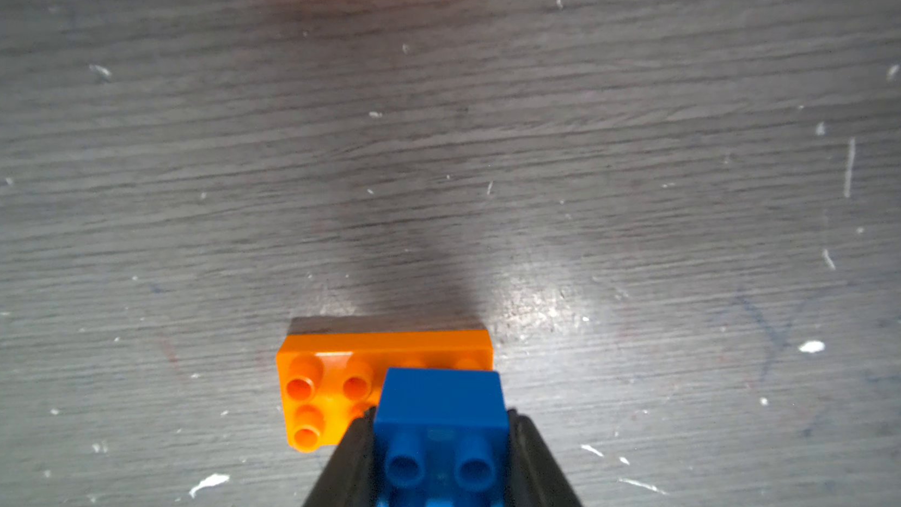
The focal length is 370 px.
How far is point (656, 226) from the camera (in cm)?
10.8
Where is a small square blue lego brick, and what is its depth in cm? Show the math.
Pixel: (440, 423)
Edges: (376, 452), (506, 458)
Size in the image = sqrt((506 - 376)^2 + (458 - 452)^2) = 130 px
Physical size: about 2.7 cm
Distance from the camera = focal length * physical size / size in the image = 370 * 2.7 / 130 = 7.7 cm
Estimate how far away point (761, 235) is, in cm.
11.1
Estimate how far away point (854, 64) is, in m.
0.098
